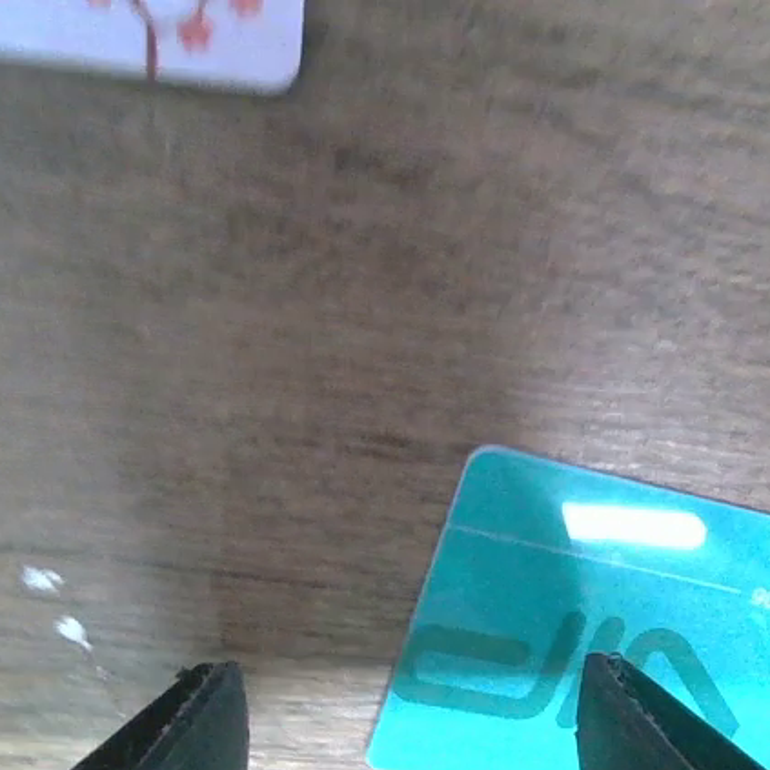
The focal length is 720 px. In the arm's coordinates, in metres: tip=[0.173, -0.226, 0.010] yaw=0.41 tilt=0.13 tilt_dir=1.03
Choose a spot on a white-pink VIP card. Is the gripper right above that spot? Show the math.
White-pink VIP card: pixel (213, 44)
Going straight down, the gripper lands at: (408, 670)
Error right in the picture ≈ -0.019 m
Error up in the picture ≈ 0.078 m
Picture right, in the arm's axes = (cos(yaw), sin(yaw)) = (cos(0.41), sin(0.41)) = (0.917, 0.399)
Picture up, in the arm's axes = (-sin(yaw), cos(yaw)) = (-0.399, 0.917)
Move = error right × picture right + error up × picture up = -0.019 × (0.917, 0.399) + 0.078 × (-0.399, 0.917) = (-0.049, 0.064) m
New position = tip + move = (0.173, -0.226) + (-0.049, 0.064) = (0.124, -0.162) m
Distance to move = √((-0.049)² + 0.064²) = 0.081 m
Lined up (within 0.02 m)? 0.081 ≥ 0.02, so no
